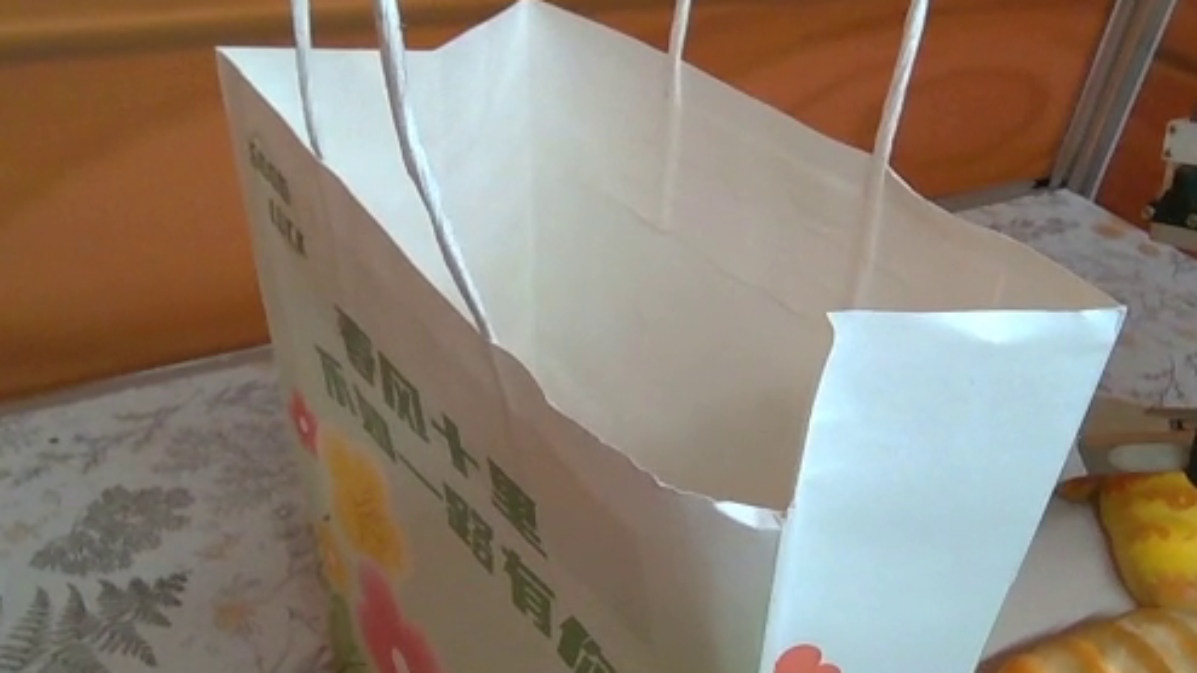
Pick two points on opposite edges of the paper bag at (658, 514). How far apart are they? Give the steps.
Real size ≈ 21.4 cm
Edge pixels: (274, 344), (978, 656)
Size in pixels = √((978 − 274)² + (656 − 344)²) = 770 px
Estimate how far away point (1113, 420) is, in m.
0.437
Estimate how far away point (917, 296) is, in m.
0.221
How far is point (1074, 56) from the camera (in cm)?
85.4
